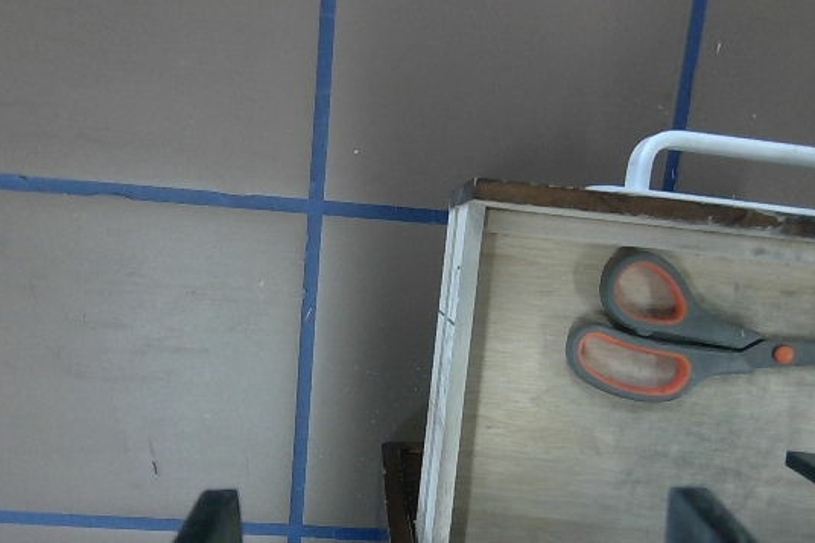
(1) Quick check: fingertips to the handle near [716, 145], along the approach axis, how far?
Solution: 20.0 cm
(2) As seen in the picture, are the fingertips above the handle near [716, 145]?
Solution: no
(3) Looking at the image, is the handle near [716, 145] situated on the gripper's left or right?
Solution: right
